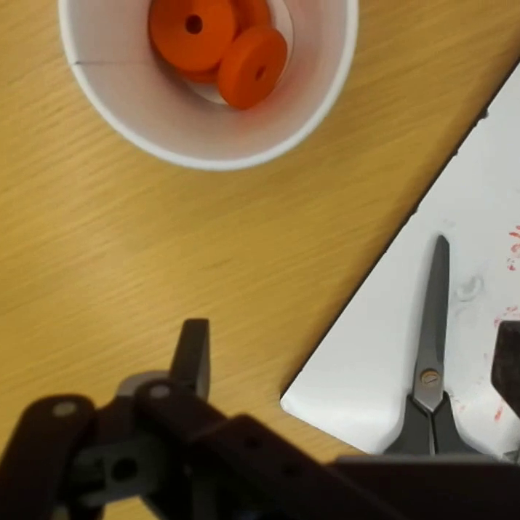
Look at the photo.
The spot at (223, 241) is 0.0 centimeters above the table.
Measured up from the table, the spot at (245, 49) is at 3.0 centimeters.
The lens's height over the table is 28.1 centimeters.
